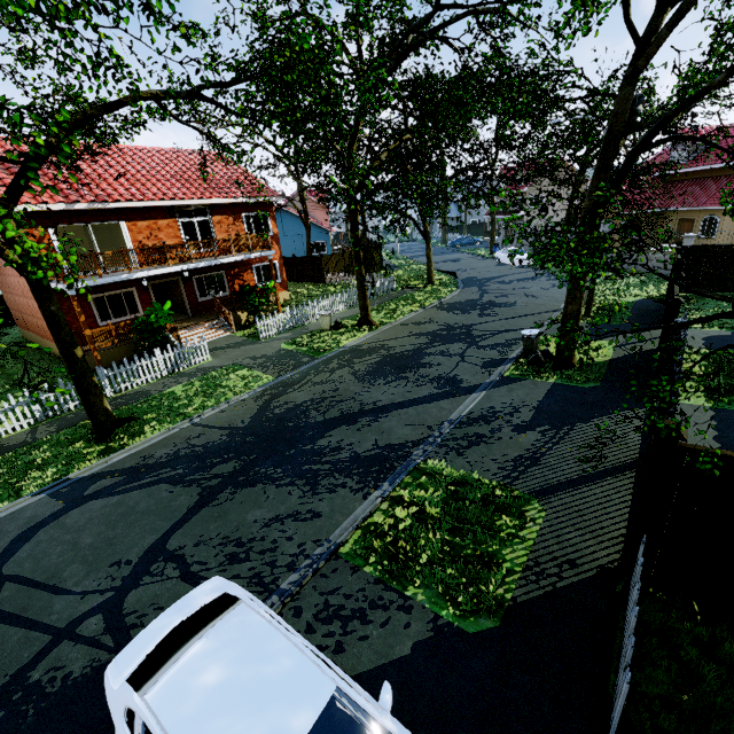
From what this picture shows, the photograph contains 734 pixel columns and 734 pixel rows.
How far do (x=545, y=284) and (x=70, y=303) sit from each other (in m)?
26.5

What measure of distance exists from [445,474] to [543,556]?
2.46 m

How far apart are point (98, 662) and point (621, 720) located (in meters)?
6.61

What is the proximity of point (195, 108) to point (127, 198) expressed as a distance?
418 inches

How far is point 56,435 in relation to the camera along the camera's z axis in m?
11.1

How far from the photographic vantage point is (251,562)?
6.41 metres

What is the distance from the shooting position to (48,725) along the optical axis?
4.50 metres

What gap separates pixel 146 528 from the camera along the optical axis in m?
7.37

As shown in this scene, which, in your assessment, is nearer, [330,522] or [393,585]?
[393,585]

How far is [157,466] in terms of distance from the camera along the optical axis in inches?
367

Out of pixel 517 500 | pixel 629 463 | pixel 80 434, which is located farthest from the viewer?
pixel 80 434

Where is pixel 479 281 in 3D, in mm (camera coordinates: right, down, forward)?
(8503, -6431, 27625)

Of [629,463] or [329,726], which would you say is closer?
[329,726]

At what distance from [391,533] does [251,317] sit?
1752 centimetres

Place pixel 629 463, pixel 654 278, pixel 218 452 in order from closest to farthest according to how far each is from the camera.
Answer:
pixel 629 463 < pixel 218 452 < pixel 654 278

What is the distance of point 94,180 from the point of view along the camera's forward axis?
16938 millimetres

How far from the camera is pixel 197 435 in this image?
10562mm

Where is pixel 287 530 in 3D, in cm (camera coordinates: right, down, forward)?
(-152, 312, 701)

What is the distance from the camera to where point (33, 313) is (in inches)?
715

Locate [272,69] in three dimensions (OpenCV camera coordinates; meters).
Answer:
(-3.25, -10.23, 12.61)

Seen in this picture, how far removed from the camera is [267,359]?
616 inches

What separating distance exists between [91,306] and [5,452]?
28.5 ft

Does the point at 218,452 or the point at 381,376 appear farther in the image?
the point at 381,376
